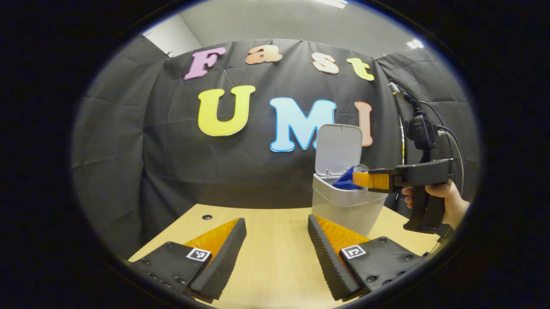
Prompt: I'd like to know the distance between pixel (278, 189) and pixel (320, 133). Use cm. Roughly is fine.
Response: 45 centimeters

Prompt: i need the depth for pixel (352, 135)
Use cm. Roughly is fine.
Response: 50 centimeters

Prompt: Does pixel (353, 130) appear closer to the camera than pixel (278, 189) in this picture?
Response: yes

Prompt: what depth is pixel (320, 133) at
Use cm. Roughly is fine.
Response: 48 centimeters

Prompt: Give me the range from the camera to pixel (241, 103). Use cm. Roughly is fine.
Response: 72 centimeters

